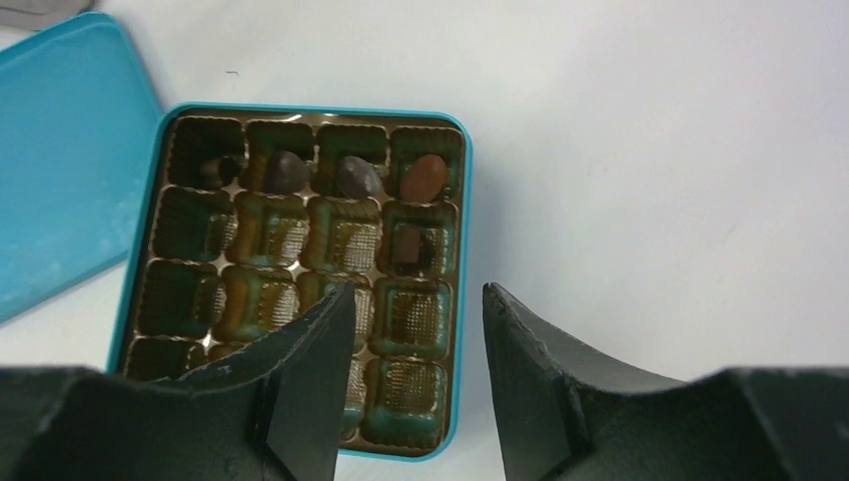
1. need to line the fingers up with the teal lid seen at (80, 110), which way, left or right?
Left
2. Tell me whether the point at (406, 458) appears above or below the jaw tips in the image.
Below
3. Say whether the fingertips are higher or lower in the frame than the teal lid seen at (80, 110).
Lower
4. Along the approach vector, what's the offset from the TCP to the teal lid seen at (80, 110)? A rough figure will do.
19 cm
